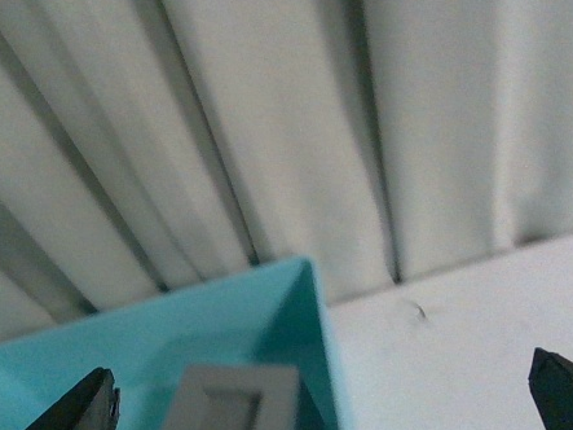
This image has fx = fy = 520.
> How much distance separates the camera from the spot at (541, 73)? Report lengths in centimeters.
35.8 cm
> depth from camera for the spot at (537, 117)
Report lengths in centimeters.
38.5 cm
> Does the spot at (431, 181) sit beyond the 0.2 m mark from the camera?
Yes
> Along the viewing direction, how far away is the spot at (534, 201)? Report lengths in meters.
0.450 m
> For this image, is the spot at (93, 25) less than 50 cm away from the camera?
Yes
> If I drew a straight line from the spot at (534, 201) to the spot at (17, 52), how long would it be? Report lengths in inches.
15.9 in
